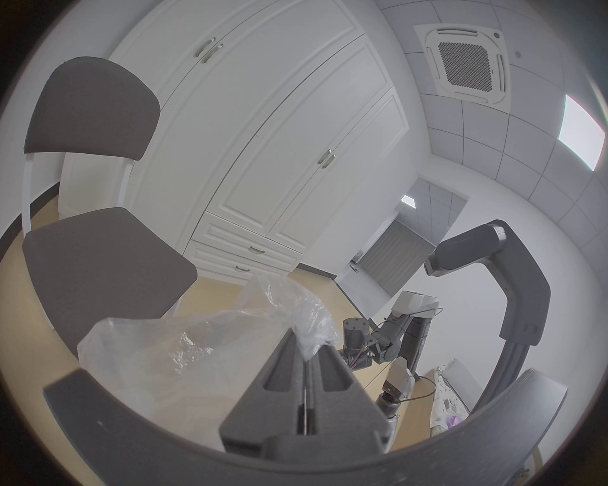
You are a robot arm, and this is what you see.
Input: Tell me if pixel 360,263 is farther away than pixel 231,135.
Output: Yes.
Input: Tell me the distance from the viewpoint to pixel 233,224. In millimetres, please. No need to be exact.
Output: I'd estimate 863 mm.
Input: Which is closest to the camera between pixel 439,161 and pixel 334,198?
Output: Pixel 334,198, by the look of it.
Input: What's the range from the camera to pixel 228,146? In millimetres, please. No need to be exact.
Output: About 628 mm from the camera.
Input: Please give distance of pixel 233,224 from pixel 400,155. In millimetres, please. No need to be exact.
Output: Just about 2292 mm.
Input: Estimate the camera's range to pixel 400,155. In millimetres, please. No need to be exact.
Output: Maybe 1886 mm.
Input: Estimate the real-world distance between pixel 334,198 and pixel 228,146. In millimetres, please. No need to be exact.
Output: Somewhere around 733 mm.
